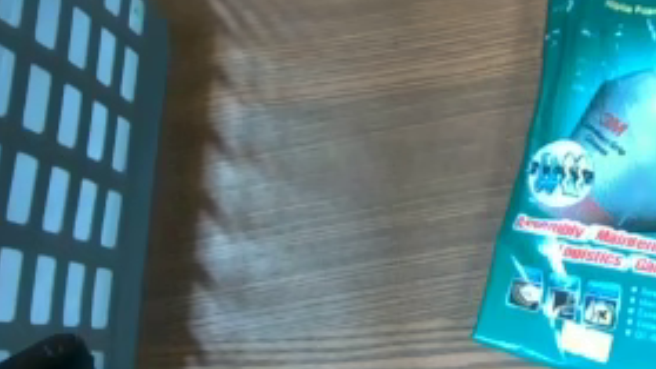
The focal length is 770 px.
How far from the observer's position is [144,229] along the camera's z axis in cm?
42.1

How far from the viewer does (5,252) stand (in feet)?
1.03

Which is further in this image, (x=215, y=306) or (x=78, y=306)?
(x=215, y=306)

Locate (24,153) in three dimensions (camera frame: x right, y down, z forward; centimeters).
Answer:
(-11.6, -1.3, 32.3)

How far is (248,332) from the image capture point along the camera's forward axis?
402 millimetres

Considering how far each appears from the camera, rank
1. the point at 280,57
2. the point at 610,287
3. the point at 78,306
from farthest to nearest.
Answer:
1. the point at 280,57
2. the point at 78,306
3. the point at 610,287

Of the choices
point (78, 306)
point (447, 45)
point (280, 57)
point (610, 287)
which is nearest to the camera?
point (610, 287)

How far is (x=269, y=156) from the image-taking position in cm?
42.0

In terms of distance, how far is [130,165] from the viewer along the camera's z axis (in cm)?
40.4

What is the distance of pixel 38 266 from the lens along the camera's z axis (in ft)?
1.10

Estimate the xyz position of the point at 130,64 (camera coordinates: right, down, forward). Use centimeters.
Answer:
(-9.7, -6.1, 40.2)

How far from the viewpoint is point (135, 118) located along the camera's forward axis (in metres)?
0.41

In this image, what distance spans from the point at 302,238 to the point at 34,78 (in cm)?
14.6

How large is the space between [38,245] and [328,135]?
146mm

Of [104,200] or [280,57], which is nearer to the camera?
[104,200]

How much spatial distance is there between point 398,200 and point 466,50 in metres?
0.09

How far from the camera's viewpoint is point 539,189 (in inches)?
13.50

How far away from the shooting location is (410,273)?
1.238 feet

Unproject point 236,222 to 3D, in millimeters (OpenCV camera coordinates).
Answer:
(-45, 18, 418)

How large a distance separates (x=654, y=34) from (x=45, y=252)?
28.4 centimetres

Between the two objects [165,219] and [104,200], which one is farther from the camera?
[165,219]

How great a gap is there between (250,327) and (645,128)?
0.22 m

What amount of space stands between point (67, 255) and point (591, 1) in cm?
26.4
